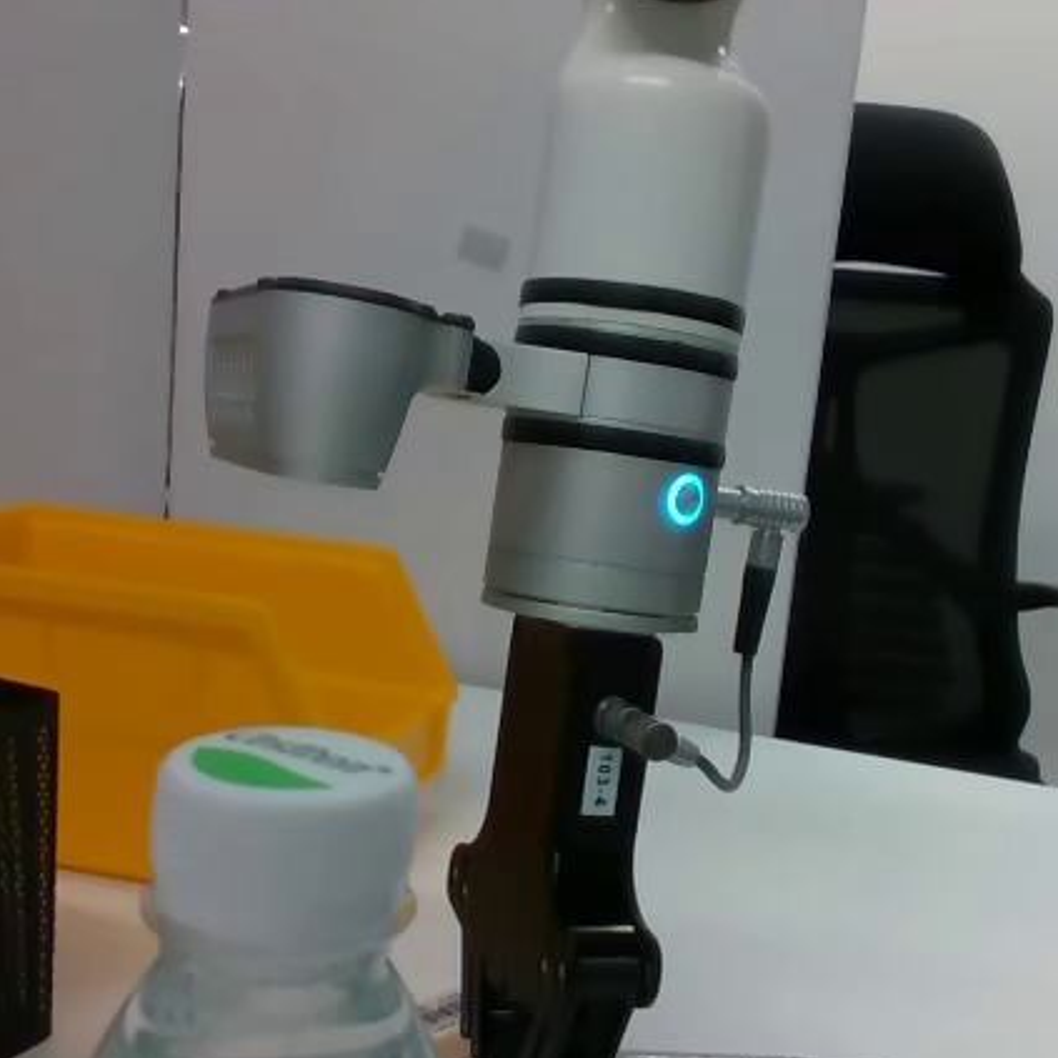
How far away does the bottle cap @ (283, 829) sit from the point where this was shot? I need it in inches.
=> The camera is 6.9 in from the bottle cap @ (283, 829).
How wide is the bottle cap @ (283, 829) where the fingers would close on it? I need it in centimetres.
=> Roughly 3.2 cm.
